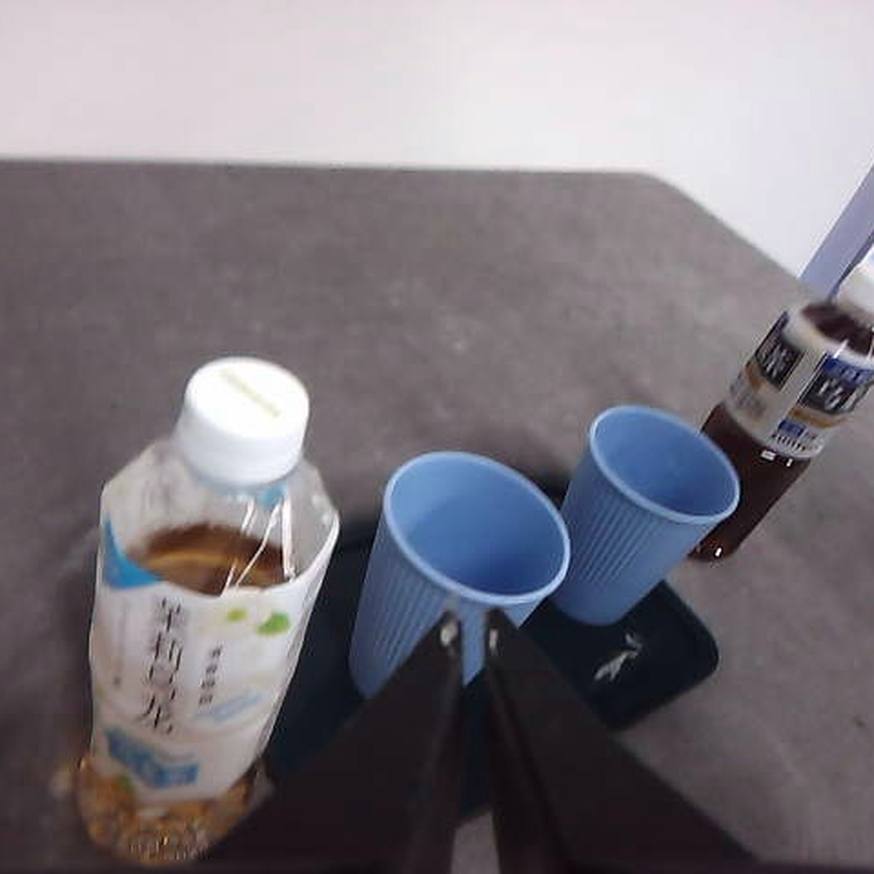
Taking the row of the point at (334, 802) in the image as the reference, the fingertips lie above it.
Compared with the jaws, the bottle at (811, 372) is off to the right.
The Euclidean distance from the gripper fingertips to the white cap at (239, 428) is 103 mm.
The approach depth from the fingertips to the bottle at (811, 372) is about 331 mm.
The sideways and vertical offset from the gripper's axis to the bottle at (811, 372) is 182 mm right and 53 mm down.
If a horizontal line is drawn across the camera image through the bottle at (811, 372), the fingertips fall below it.
